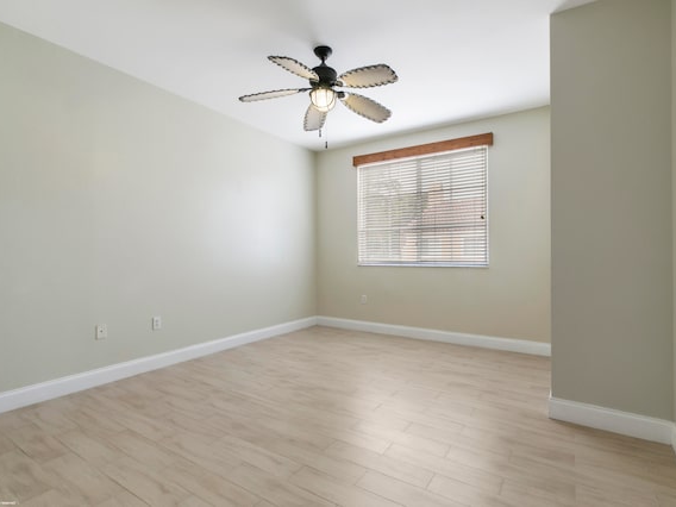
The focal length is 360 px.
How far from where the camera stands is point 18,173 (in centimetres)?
261

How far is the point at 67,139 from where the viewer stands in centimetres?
286

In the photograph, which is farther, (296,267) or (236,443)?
(296,267)

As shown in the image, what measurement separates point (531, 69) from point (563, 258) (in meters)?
1.80

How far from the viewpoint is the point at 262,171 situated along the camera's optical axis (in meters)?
4.64

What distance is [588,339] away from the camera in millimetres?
2182

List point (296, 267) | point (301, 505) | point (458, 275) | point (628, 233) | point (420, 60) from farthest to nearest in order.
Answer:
1. point (296, 267)
2. point (458, 275)
3. point (420, 60)
4. point (628, 233)
5. point (301, 505)

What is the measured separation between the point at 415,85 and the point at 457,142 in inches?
47.6

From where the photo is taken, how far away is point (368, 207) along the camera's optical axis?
5.12 meters

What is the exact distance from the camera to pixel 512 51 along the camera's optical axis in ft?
9.06

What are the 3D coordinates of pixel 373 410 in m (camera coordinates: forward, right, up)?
(2.49, 0.25, -1.09)

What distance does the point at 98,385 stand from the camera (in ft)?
9.84

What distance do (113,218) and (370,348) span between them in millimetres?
2888

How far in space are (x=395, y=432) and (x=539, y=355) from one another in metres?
2.40

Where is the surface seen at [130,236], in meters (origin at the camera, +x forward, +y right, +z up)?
(3.27, -1.87, 0.16)

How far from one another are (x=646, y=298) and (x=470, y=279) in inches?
86.9

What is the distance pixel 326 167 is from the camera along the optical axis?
17.9 feet

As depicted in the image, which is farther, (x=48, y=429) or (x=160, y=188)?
(x=160, y=188)

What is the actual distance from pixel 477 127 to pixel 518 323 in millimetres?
2289

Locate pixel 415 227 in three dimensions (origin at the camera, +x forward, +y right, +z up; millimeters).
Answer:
(4695, 1032, 337)

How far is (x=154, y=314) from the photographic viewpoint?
346 centimetres

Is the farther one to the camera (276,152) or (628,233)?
(276,152)

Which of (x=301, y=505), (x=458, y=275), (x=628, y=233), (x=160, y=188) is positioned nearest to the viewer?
(x=301, y=505)
